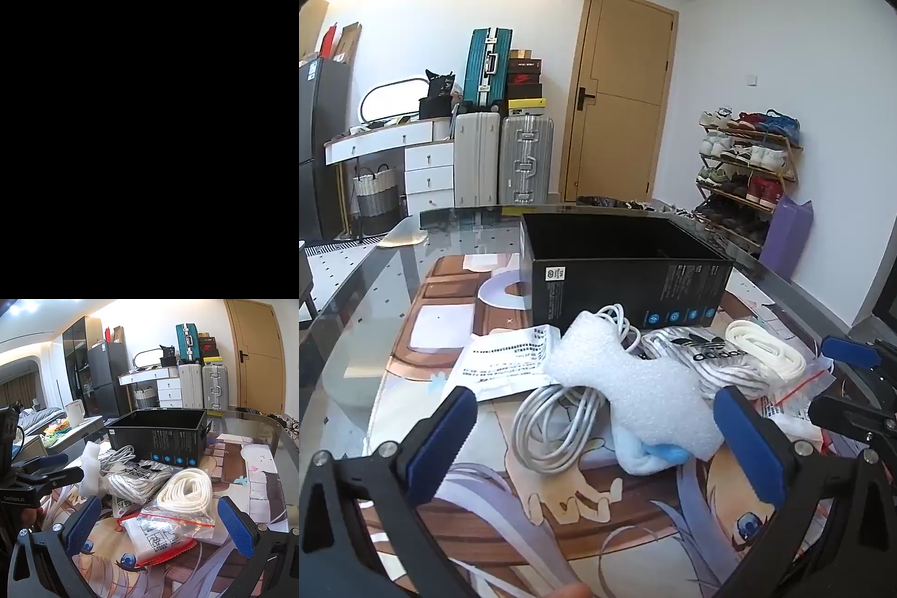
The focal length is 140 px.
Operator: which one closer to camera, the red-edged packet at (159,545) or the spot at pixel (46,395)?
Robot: the red-edged packet at (159,545)
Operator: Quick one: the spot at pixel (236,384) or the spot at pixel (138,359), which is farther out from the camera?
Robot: the spot at pixel (138,359)
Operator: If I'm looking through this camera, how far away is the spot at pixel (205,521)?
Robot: 11.0 centimeters
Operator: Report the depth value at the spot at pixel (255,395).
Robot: 172.2 centimeters
